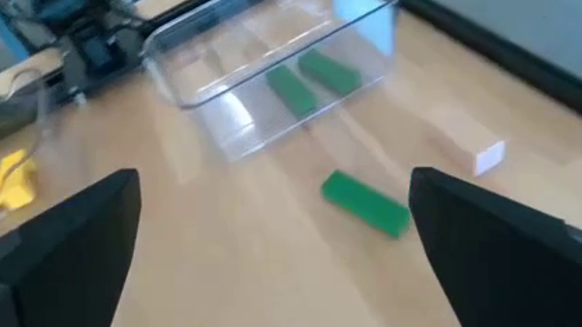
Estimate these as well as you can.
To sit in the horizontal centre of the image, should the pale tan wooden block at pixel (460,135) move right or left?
left
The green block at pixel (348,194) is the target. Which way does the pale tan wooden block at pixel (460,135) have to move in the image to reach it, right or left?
left
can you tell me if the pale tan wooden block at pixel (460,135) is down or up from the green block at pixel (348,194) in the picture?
up
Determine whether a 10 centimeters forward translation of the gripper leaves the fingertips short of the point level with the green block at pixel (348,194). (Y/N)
Y
